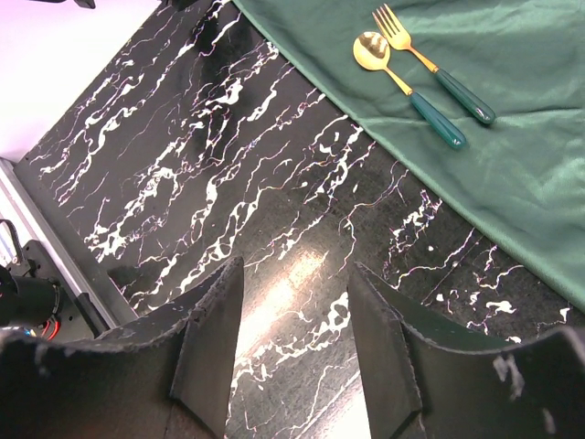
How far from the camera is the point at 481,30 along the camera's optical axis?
396 millimetres

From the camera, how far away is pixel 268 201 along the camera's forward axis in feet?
1.398

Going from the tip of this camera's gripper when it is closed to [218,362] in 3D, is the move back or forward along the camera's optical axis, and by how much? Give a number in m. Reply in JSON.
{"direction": "back", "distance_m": 0.043}

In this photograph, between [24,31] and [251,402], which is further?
[24,31]

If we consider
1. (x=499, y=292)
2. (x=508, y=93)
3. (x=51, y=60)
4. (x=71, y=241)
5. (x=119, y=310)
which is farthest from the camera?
(x=51, y=60)

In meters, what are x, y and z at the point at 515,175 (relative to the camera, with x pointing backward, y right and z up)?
(-0.349, 0.216, 0.048)

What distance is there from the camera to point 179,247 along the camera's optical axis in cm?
44.8

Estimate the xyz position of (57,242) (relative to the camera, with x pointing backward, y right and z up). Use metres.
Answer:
(-0.512, -0.346, -0.028)

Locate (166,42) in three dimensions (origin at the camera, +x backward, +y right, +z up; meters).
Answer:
(-0.546, -0.199, 0.278)

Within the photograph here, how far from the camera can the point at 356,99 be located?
42.1 centimetres

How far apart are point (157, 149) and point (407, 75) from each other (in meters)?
0.340

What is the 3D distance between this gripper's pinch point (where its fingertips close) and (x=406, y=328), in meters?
0.075

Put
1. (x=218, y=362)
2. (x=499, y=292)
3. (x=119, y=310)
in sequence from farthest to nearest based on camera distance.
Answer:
(x=119, y=310) > (x=499, y=292) > (x=218, y=362)

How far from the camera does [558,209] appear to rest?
328mm

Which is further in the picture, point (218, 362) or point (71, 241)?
point (71, 241)

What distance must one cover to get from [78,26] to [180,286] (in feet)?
1.512

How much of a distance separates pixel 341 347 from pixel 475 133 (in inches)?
10.26

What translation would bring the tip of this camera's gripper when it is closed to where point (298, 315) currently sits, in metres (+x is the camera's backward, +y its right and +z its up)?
(-0.233, 0.004, -0.078)

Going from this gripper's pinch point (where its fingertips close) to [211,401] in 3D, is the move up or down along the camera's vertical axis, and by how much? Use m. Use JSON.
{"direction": "down", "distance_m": 0.030}

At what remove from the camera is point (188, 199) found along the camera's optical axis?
0.461m

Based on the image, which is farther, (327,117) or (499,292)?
(327,117)

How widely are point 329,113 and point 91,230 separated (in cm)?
36.2

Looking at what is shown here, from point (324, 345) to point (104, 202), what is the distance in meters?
0.363

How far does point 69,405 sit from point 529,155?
0.411 metres

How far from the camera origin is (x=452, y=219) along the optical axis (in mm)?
360

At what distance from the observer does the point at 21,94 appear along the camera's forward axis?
57.6 centimetres

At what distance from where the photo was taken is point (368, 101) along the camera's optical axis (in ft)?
1.362
